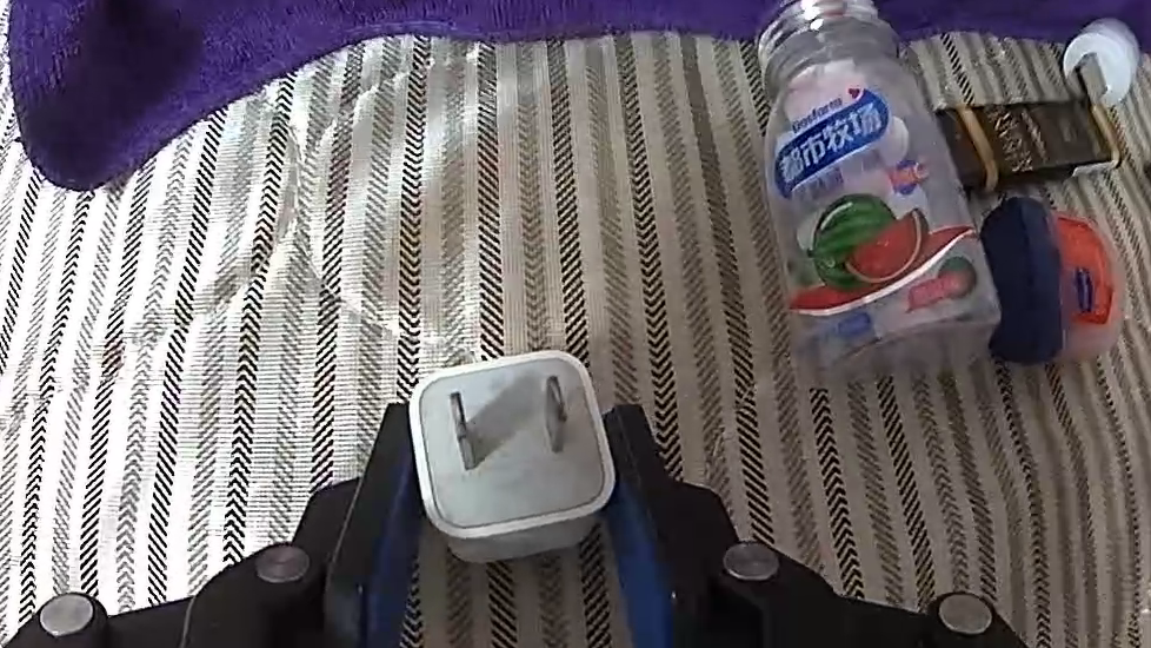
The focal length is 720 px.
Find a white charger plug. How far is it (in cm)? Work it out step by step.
Pixel: (512, 469)
Edge pixels: (416, 477), (608, 439)
Size in pixels = √((608 − 416)² + (477 − 439)²) = 196 px
Real size ≈ 2.8 cm
Distance = focal length × real size / size in pixels = 720 × 2.8 / 196 = 10.3 cm
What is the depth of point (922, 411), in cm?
12.8
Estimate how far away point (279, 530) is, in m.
0.12
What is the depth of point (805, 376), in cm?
13.1
